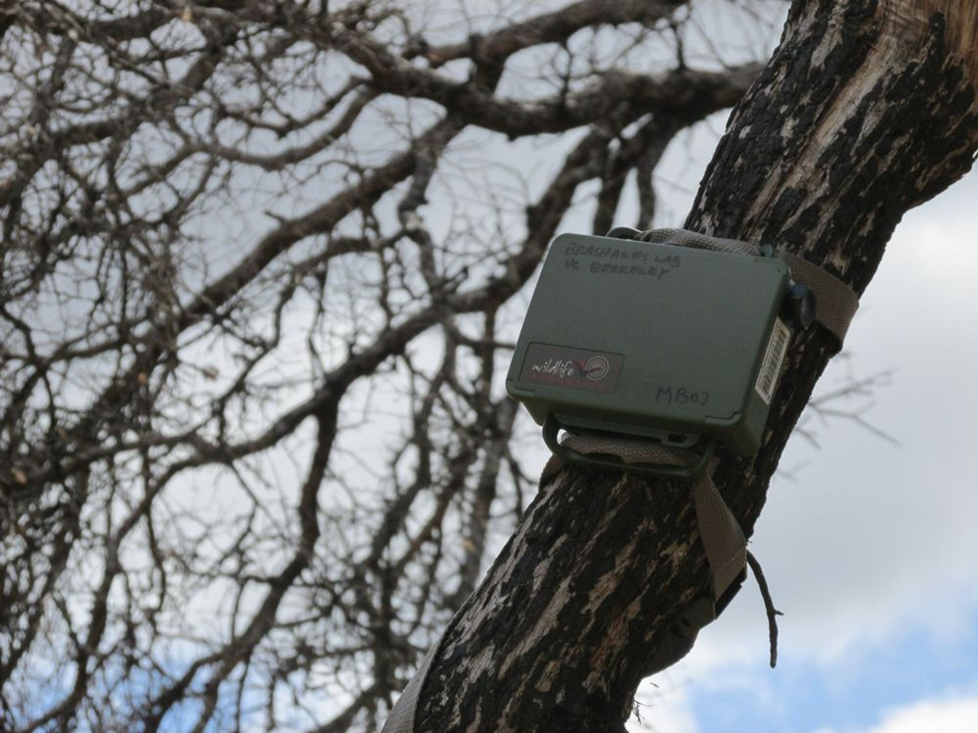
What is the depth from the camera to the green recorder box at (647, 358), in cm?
287.8
